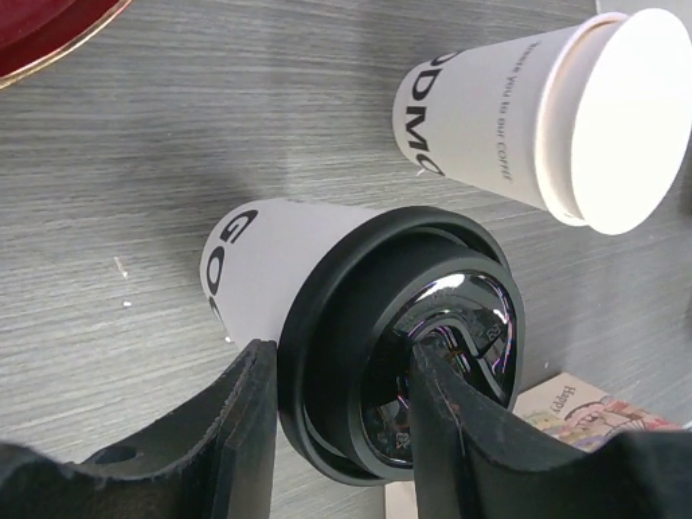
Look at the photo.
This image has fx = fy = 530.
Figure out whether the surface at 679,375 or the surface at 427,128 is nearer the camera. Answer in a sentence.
Between the surface at 427,128 and the surface at 679,375, the lens is nearest to the surface at 427,128.

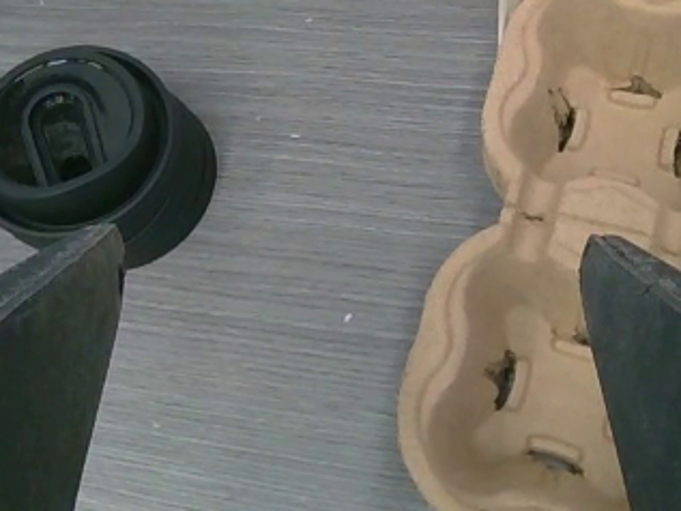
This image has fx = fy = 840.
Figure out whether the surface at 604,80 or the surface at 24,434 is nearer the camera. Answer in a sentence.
Between the surface at 24,434 and the surface at 604,80, the lens is nearest to the surface at 24,434.

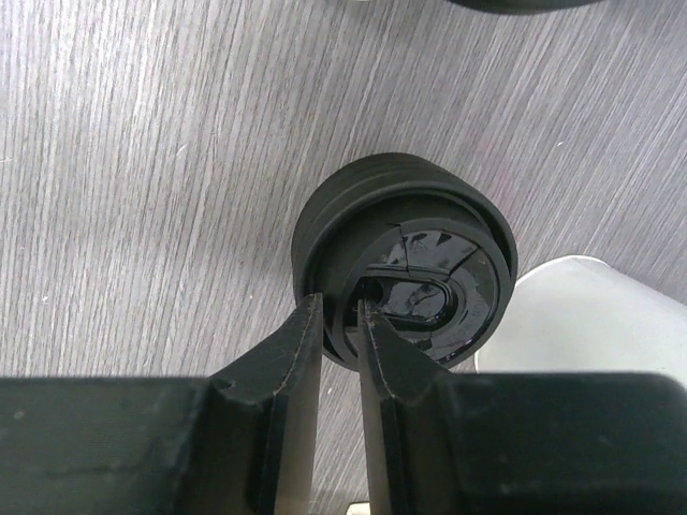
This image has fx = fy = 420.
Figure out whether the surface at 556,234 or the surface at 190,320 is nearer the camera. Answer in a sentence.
Between the surface at 190,320 and the surface at 556,234, the lens is nearest to the surface at 190,320.

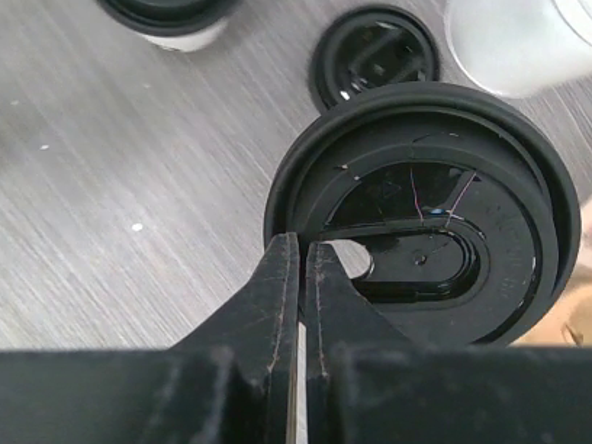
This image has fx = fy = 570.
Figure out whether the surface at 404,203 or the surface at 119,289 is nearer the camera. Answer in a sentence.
Between the surface at 119,289 and the surface at 404,203, the lens is nearest to the surface at 404,203.

